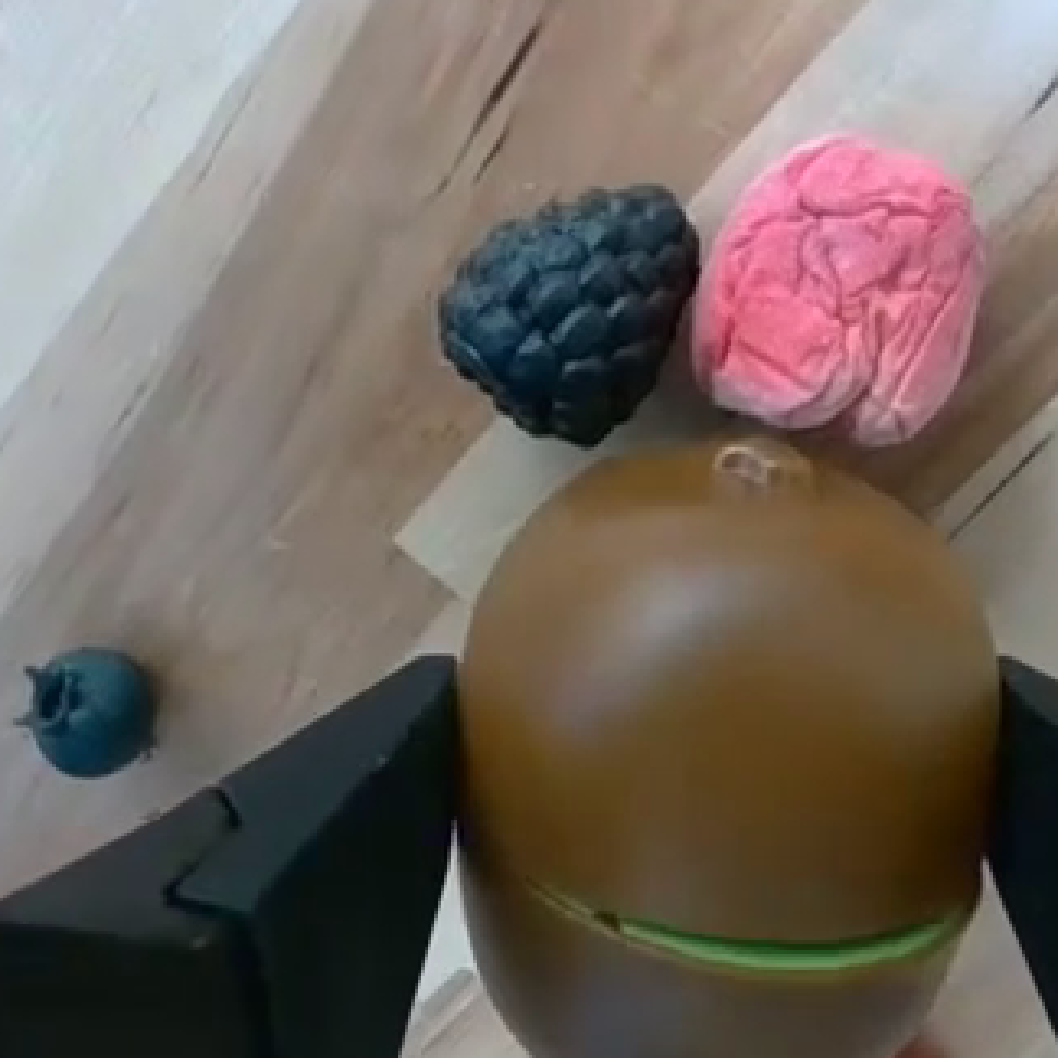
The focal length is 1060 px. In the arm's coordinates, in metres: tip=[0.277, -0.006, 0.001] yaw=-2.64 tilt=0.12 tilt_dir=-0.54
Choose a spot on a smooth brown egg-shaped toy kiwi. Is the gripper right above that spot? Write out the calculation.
Smooth brown egg-shaped toy kiwi: at (726, 746)
Where the gripper would land: (736, 713)
Gap right in the picture ≈ -0.001 m
Gap up in the picture ≈ 0.006 m (measured in the arm's xy plane; from this camera angle, the point appears below the landing spot)
Picture right, in the arm's axes = (cos(yaw), sin(yaw)) = (cos(-2.64), sin(-2.64)) = (-0.877, -0.481)
Picture up, in the arm's axes = (-sin(yaw), cos(yaw)) = (0.481, -0.877)
Move = gap right * picture right + gap up * picture up = -0.001 * (-0.877, -0.481) + 0.006 * (0.481, -0.877) = (0.004, -0.005) m
Goal = tip + move = (0.277, -0.006) + (0.004, -0.005) = (0.281, -0.011) m
Length of the move = sqrt(0.004^2 + (-0.005)^2) = 0.006 m
Lined up (within 0.02 m)? 0.006 < 0.02, so yes
